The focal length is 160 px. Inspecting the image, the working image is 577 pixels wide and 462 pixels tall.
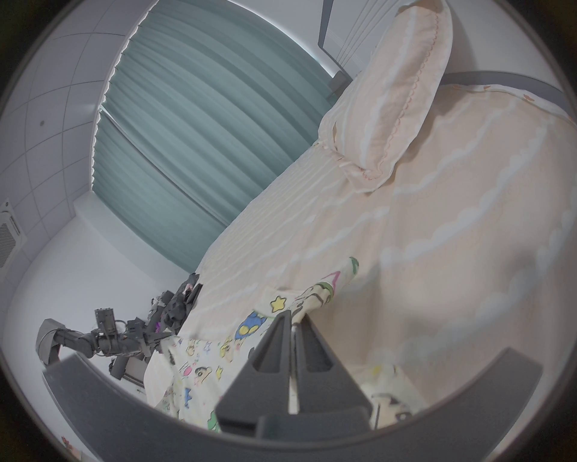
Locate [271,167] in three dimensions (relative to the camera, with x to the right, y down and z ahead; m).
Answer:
(-0.150, -0.574, 1.346)

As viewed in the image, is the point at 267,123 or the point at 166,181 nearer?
the point at 267,123

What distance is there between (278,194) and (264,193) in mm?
423

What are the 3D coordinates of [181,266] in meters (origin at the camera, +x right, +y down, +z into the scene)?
(-1.799, 0.590, 2.285)

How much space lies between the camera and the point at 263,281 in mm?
271

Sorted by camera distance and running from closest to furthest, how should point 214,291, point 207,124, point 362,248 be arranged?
point 362,248, point 214,291, point 207,124

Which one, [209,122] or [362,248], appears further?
[209,122]

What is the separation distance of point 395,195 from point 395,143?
9.4 centimetres

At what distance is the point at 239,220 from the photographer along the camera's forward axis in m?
1.08

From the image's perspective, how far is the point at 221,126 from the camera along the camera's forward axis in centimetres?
114.6

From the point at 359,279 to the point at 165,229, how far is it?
245.3 cm

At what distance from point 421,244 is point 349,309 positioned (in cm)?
8.6

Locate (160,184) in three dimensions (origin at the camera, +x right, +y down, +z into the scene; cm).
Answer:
(-149.0, -54.0, 145.2)

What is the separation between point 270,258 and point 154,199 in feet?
6.92

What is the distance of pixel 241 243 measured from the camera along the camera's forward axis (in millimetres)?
586

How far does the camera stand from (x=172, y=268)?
2.31 meters

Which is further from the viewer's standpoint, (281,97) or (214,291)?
(281,97)

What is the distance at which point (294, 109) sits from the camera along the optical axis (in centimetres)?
106.5

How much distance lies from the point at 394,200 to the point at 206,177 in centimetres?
167.2

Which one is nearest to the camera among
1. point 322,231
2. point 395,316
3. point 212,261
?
point 395,316

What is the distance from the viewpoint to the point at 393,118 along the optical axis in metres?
0.18

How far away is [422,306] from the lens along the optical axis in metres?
0.08

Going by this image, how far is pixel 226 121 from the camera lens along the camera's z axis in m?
1.12
